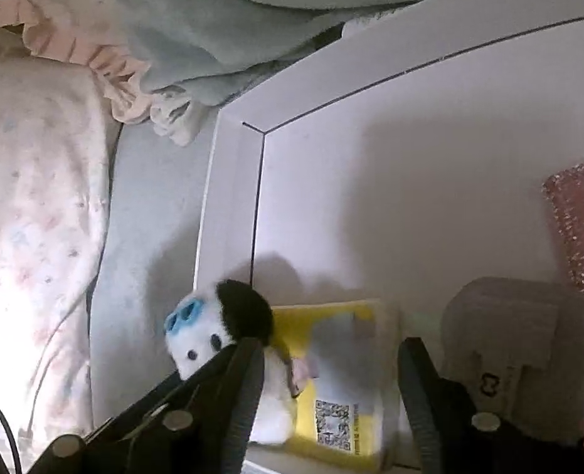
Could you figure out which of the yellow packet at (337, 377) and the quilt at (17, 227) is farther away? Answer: quilt
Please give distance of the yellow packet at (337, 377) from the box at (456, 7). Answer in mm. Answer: 164
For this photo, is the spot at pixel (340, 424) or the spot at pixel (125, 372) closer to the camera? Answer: spot at pixel (340, 424)
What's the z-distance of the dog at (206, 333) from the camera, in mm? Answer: 156
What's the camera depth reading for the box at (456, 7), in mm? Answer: 133
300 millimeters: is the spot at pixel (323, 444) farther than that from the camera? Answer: No
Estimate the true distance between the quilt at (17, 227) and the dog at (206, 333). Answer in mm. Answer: 419
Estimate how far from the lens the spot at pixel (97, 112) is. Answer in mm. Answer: 497
